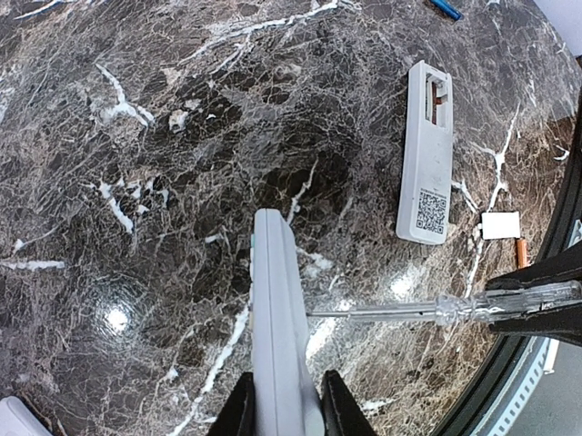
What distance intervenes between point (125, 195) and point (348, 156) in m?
0.155

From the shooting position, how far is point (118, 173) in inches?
7.17

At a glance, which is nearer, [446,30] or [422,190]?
[422,190]

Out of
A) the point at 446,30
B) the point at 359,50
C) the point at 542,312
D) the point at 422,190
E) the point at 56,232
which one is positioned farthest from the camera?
the point at 446,30

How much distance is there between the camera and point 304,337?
10.3 centimetres

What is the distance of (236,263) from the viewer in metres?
0.194

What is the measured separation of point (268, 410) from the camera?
0.239 feet

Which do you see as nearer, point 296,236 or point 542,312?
point 542,312

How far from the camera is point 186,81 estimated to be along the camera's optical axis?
7.73 inches

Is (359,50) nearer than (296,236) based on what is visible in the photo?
No

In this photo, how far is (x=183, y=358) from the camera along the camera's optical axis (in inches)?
7.15

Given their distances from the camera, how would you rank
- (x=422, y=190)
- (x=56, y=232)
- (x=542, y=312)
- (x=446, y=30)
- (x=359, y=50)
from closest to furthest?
(x=542, y=312)
(x=56, y=232)
(x=422, y=190)
(x=359, y=50)
(x=446, y=30)

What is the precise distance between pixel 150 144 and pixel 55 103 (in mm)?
88

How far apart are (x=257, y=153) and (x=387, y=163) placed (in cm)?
9.8

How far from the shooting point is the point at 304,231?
0.673 feet

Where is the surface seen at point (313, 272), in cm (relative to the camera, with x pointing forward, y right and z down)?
(20.4, 2.0, 3.6)

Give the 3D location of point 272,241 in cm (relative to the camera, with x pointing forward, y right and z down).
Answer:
(14.3, -0.5, 1.0)

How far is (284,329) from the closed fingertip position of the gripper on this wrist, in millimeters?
19

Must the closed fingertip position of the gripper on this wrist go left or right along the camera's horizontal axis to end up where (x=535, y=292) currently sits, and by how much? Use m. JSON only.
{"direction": "right", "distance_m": 0.091}

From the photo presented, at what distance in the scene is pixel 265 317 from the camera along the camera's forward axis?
0.335 ft

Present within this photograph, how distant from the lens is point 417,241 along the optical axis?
0.207 m

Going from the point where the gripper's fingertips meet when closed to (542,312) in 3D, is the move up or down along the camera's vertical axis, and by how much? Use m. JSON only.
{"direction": "up", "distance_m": 0.020}

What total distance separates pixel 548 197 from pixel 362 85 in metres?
0.265

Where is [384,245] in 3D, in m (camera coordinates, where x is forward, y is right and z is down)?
(0.217, 0.073, 0.019)

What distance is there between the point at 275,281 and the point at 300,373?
40 mm

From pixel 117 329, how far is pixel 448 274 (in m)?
0.250

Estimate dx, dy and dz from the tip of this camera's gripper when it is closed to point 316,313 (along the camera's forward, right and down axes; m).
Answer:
(0.107, 0.020, 0.009)
